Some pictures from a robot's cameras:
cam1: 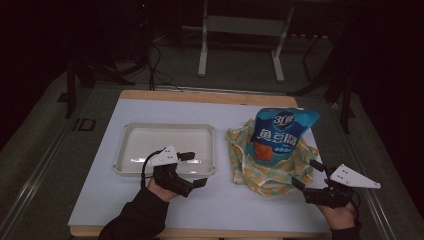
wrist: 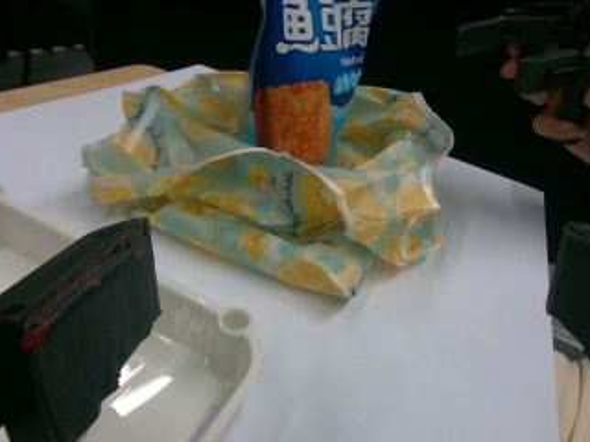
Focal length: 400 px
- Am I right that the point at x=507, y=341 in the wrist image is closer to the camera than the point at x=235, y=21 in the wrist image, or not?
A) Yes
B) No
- A)
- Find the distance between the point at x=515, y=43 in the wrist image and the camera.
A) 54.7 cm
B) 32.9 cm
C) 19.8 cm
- B)
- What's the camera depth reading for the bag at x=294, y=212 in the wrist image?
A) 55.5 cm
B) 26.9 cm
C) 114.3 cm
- B)
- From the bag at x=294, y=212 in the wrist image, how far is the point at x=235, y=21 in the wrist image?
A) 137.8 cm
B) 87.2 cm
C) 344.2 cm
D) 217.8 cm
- A)
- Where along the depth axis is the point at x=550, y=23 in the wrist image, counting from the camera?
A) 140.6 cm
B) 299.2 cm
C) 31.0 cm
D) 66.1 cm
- C)
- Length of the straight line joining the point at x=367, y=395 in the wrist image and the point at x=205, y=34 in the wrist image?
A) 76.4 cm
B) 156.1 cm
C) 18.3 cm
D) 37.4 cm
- B)
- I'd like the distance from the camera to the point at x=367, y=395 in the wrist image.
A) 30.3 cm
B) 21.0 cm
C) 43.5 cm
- B)
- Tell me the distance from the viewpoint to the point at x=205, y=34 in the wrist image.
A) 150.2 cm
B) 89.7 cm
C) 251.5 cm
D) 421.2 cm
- A)
